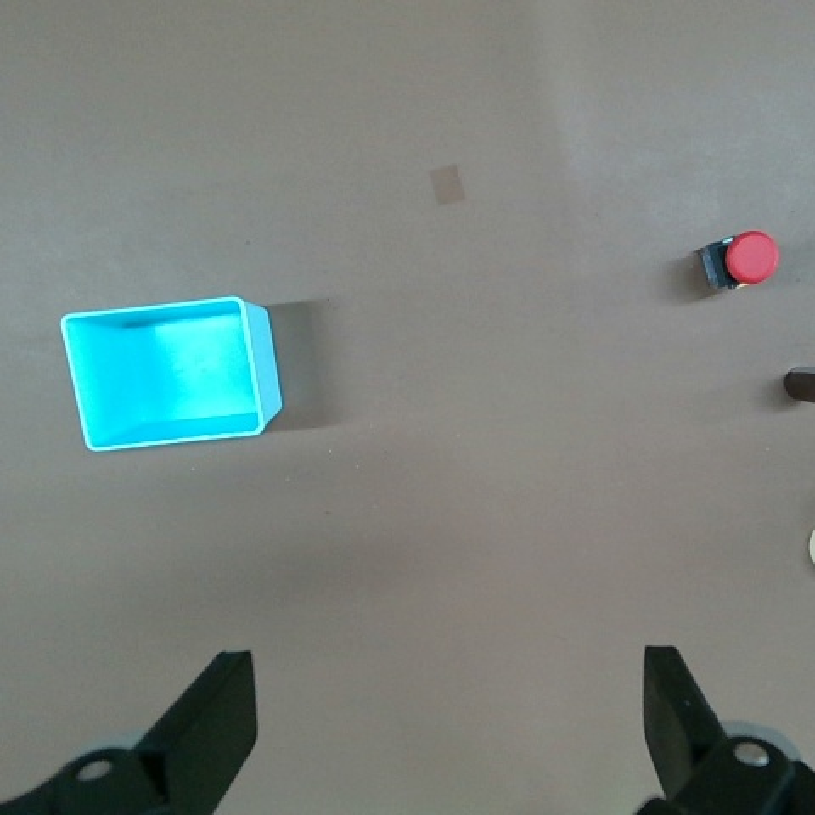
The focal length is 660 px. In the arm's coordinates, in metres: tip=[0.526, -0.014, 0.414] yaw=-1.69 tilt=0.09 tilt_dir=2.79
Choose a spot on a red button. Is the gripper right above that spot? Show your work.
Red button: pixel (751, 253)
Where the gripper would land: (492, 403)
Gap right in the picture ≈ 0.195 m
Gap up in the picture ≈ 0.119 m
Picture right, in the arm's axes = (cos(yaw), sin(yaw)) = (cos(-1.69), sin(-1.69)) = (-0.119, -0.993)
Picture up, in the arm's axes = (-sin(yaw), cos(yaw)) = (0.993, -0.119)
Move = gap right × picture right + gap up × picture up = 0.195 × (-0.119, -0.993) + 0.119 × (0.993, -0.119) = (0.095, -0.208) m
New position = tip + move = (0.526, -0.014) + (0.095, -0.208) = (0.621, -0.222) m
Distance to move = √(0.095² + (-0.208)²) = 0.229 m
Lined up (within 0.02 m)? 0.229 ≥ 0.02, so no
